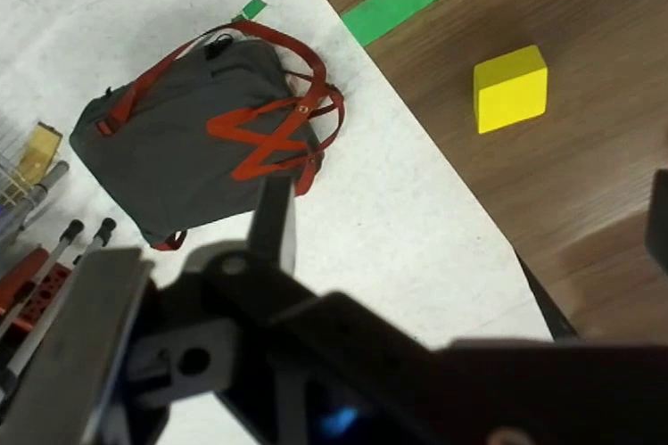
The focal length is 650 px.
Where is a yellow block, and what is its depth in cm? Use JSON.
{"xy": [510, 78], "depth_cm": 37.0}
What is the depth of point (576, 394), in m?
0.09
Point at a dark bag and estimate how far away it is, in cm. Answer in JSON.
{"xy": [181, 140], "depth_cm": 104.4}
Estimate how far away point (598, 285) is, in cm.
46.9
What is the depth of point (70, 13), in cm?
115.2
